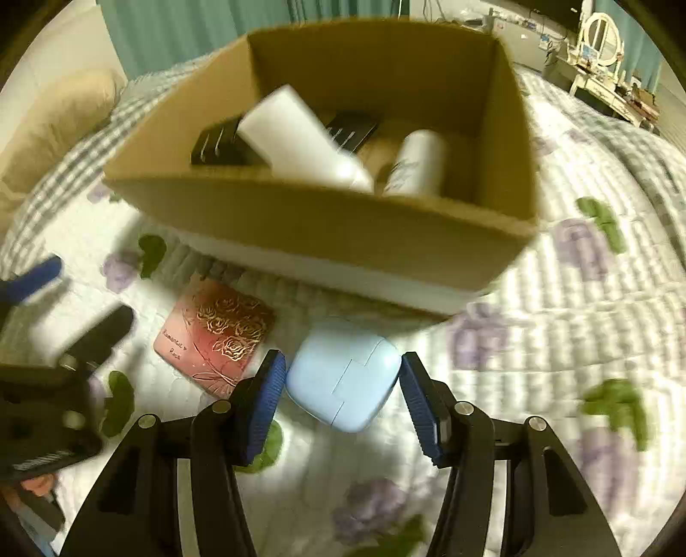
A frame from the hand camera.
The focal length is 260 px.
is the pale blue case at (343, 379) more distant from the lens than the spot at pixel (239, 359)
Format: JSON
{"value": false}
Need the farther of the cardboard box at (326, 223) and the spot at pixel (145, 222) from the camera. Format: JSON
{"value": "spot at pixel (145, 222)"}
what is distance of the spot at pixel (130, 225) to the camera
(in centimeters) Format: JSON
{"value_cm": 18.6}
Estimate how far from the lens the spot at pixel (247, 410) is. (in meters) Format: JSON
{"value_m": 0.072}
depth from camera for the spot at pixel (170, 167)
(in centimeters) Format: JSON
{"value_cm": 15.2}
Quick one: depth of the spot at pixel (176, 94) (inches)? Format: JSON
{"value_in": 4.9}
